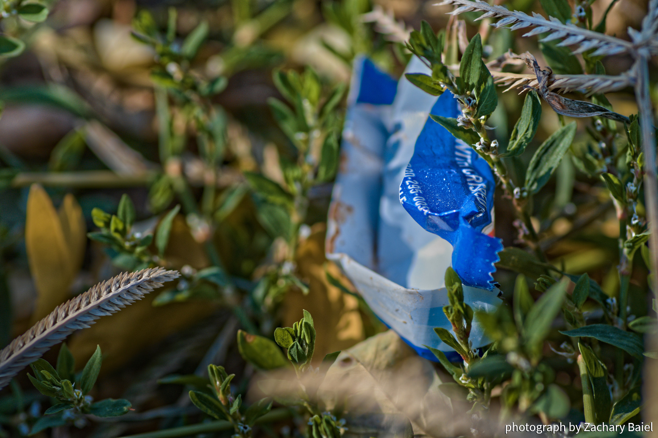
The length of the narrow green leaf seen at (610, 337) is about 0.7 in.
The real width of the thin plant stem seen at (586, 391) is roughly 0.1 in.
The distance separating the blue and white candy wrapper seen at (389, 228) and the thin plant stem seen at (586, 391) is roughly 2.3 in.
The breadth of the blue and white candy wrapper seen at (389, 228) is about 1.6 in.
The narrow green leaf seen at (610, 337) lies at roughly 5.2 in from the camera.
